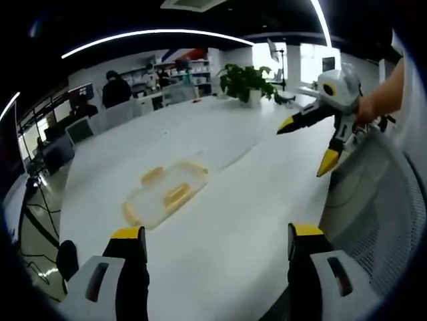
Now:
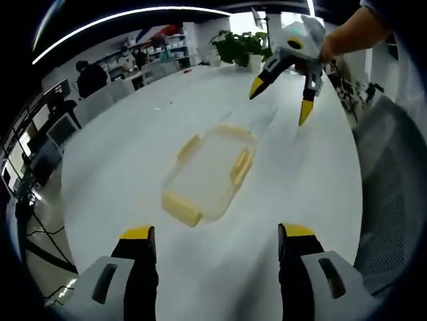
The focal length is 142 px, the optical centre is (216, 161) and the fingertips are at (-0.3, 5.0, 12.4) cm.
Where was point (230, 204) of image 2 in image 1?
[162, 223]
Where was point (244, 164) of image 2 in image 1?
[181, 196]
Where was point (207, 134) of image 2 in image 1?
[172, 167]
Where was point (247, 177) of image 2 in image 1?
[184, 207]
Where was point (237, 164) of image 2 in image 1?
[171, 194]
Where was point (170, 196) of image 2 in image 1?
[127, 207]
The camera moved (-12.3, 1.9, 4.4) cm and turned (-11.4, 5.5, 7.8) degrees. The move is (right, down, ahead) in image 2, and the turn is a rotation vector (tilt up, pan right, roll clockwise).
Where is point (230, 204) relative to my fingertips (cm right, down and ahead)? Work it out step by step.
Match in image 1: (162, 223)
Lens distortion: too large to triangulate
Depth ≈ 18.5 cm
Right of the camera ≈ 1.8 cm
Down from the camera ≈ 5.9 cm
Offset = (right, down, depth) - fingertips = (1.8, 5.9, 18.5) - (-0.3, 5.0, 12.4) = (2.1, 0.9, 6.1) cm
Between the fingers? no
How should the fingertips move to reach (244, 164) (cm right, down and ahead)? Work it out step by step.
Match in image 1: (181, 196)
Lens distortion: small
Without the rotation = (181, 196) rotated by (11.4, -5.5, -7.8) degrees = (171, 173)
Shift in x = 171 - 244 = -73 px
Pixels from centre = 171 - 216 = -45 px
Depth = (focal length × move right - pixels from centre × move ahead) / shift = (142 × (-12.3) - (-45) × 4.4) / (-73) = (-1746.6 - (-198)) / (-73) = -1548.6 / (-73) = 21.2 cm
Right of the camera ≈ 4.2 cm
Down from the camera ≈ 0.6 cm
Offset = (right, down, depth) - fingertips = (4.2, 0.6, 21.2) - (-0.3, 5.0, 12.4) = (4.5, -4.4, 8.8) cm
Between the fingers? no
